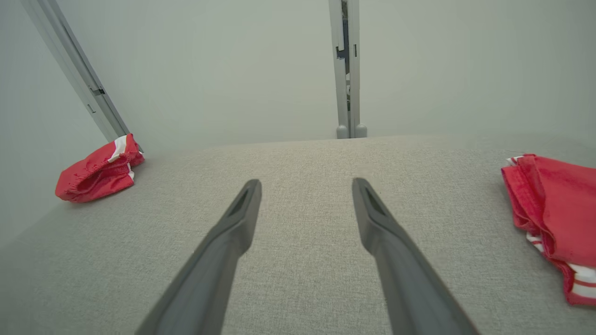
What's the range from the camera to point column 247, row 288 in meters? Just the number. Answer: 0.244
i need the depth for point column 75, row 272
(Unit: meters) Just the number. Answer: 0.303
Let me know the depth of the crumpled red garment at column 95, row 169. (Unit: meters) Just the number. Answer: 0.427
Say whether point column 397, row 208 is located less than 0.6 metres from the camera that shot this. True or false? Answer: True.
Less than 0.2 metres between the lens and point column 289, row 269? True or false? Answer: False.
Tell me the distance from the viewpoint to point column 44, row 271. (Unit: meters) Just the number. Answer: 0.315
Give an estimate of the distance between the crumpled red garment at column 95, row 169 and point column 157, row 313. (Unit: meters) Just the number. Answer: 0.514
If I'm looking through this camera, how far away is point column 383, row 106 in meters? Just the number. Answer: 0.781
